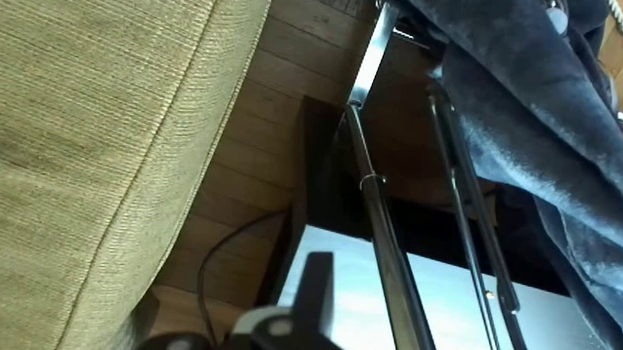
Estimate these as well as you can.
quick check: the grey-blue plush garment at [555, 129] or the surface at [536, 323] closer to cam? Looks like the grey-blue plush garment at [555, 129].
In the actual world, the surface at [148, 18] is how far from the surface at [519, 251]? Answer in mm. Close to 453 millimeters.
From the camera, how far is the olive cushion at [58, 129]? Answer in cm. Estimated at 45.4 centimeters.
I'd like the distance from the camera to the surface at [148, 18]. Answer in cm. Its depth is about 42.3 centimeters.
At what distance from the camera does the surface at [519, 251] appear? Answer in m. The surface at [519, 251] sits about 0.624 meters away.
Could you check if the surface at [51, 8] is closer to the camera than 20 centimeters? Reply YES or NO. NO
